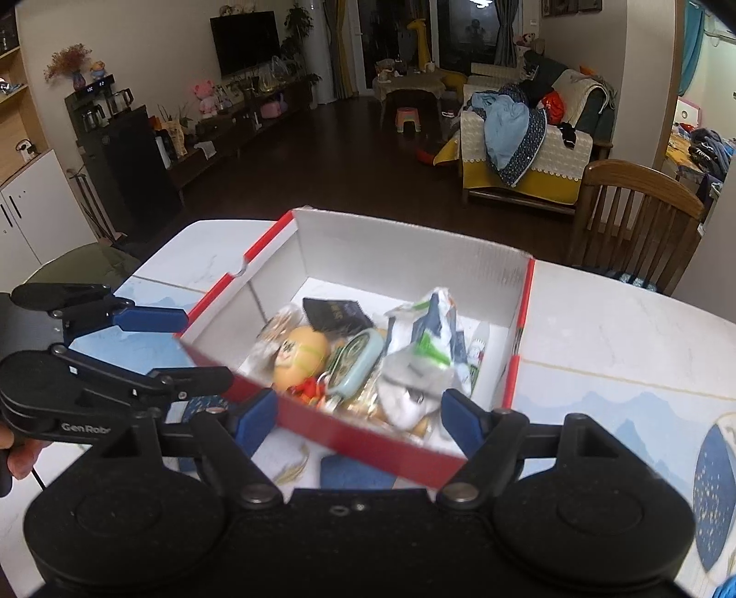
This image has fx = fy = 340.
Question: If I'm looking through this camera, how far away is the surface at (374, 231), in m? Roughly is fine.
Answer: 0.37 meters.

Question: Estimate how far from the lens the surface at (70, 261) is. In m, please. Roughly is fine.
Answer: I'd say 0.58 meters.

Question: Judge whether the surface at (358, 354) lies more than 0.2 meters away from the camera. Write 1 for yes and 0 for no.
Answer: 1

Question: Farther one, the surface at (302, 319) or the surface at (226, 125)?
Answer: The surface at (226, 125) is deeper.

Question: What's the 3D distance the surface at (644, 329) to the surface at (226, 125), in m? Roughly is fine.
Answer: About 3.19 meters.

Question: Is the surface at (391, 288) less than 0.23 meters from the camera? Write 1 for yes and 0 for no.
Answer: 0

